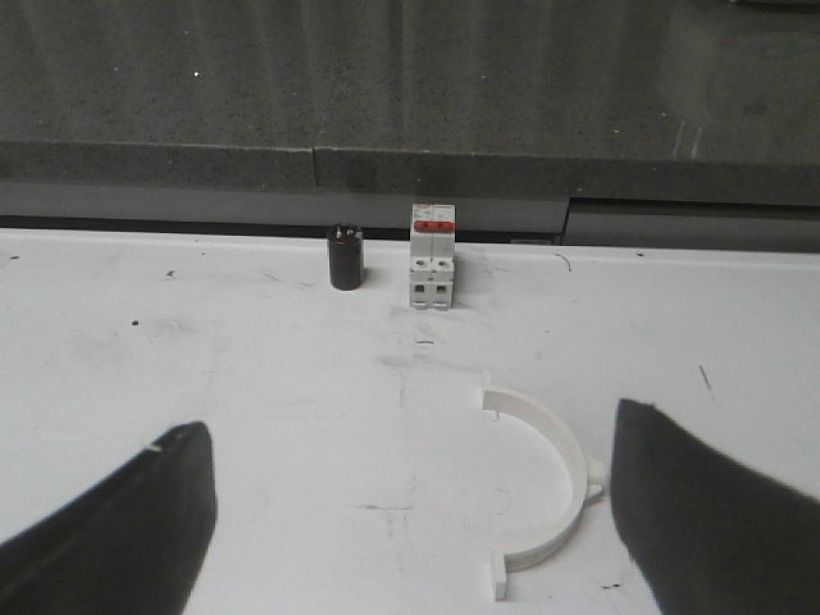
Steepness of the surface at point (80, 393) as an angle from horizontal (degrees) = 0
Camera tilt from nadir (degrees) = 48
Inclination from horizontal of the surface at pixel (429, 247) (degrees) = 86
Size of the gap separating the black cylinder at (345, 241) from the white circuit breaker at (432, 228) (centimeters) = 4.2
